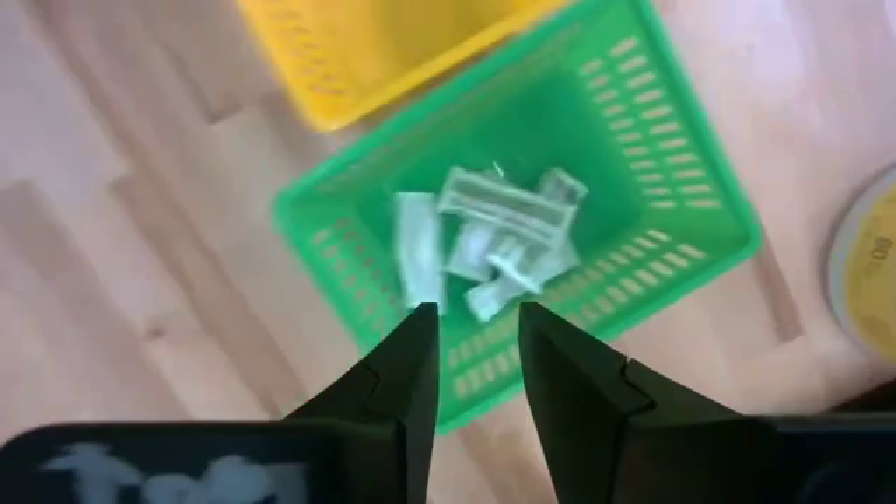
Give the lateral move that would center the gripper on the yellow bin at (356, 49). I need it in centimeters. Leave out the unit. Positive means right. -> -5.1
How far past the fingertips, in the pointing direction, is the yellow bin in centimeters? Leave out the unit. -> 12.9
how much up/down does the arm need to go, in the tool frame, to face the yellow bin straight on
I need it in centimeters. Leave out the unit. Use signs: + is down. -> -6.8
